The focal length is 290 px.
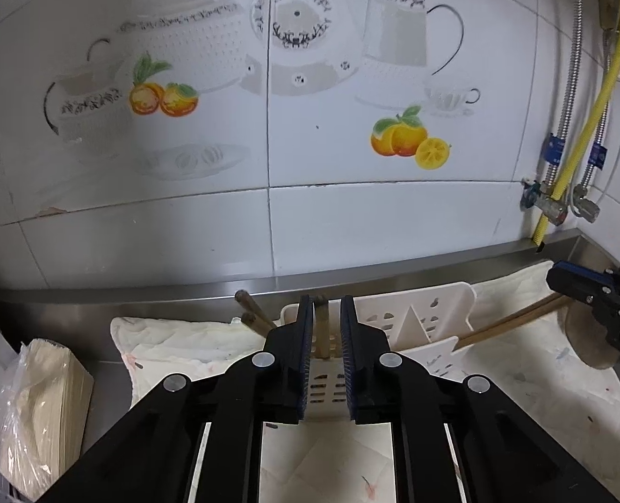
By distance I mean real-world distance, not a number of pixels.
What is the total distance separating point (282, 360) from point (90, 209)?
285 mm

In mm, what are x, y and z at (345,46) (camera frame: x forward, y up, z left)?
(204, 179, -29)

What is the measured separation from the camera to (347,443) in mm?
269

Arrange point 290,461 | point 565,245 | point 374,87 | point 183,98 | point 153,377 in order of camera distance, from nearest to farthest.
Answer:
point 183,98 → point 374,87 → point 290,461 → point 153,377 → point 565,245

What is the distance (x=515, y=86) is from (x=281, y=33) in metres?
0.285

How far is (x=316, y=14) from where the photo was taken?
182 mm

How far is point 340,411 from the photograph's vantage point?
28.2 cm

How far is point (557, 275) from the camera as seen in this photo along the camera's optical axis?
0.478ft

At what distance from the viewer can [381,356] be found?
77mm

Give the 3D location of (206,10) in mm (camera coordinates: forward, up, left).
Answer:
(162, 193, 89)

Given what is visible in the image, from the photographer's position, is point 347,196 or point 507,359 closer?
point 347,196

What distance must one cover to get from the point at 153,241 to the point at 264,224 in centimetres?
12.4

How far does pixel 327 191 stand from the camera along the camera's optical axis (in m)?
0.287

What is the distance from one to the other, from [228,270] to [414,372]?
0.909 ft

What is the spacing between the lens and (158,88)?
19.3cm

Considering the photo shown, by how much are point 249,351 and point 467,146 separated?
355 mm

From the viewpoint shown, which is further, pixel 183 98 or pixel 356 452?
pixel 356 452

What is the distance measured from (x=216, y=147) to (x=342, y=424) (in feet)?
1.056

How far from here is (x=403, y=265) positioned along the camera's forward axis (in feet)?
1.168

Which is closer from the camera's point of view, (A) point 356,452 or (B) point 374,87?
(B) point 374,87

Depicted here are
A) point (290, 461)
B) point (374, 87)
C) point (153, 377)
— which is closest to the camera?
point (374, 87)

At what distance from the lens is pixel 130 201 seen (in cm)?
24.7

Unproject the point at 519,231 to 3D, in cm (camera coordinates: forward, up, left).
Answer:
(39.2, 2.8, -35.2)
